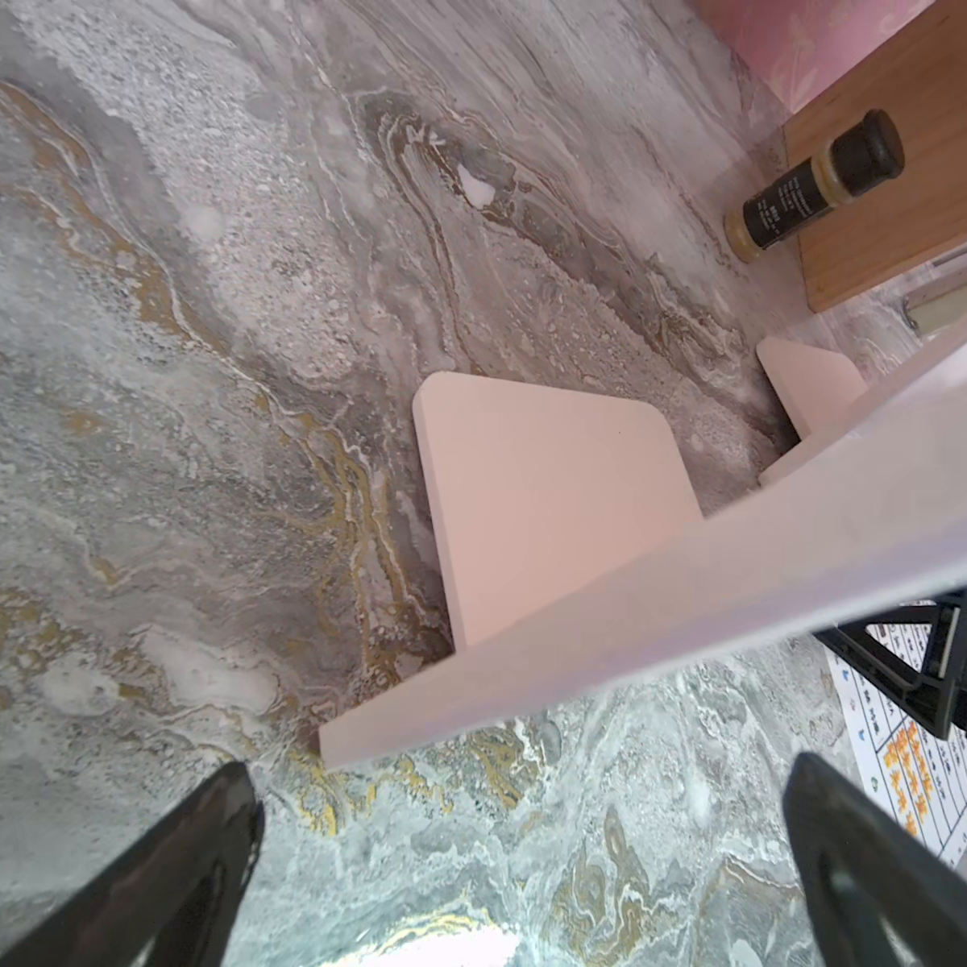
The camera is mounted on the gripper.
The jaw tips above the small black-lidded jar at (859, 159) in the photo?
no
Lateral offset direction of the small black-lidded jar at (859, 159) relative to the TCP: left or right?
right
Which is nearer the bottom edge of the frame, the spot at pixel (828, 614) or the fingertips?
the fingertips
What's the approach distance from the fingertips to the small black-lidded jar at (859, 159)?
about 31.4 centimetres
